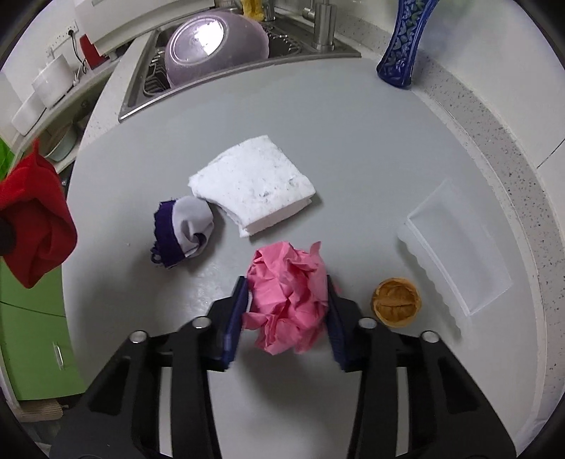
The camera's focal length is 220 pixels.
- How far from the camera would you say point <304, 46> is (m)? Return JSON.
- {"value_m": 0.285}
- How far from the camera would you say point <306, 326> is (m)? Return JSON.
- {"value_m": 0.093}
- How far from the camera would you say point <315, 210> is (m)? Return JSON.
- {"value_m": 0.160}
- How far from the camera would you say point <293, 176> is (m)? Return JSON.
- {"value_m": 0.145}
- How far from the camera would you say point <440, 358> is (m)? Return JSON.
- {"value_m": 0.051}
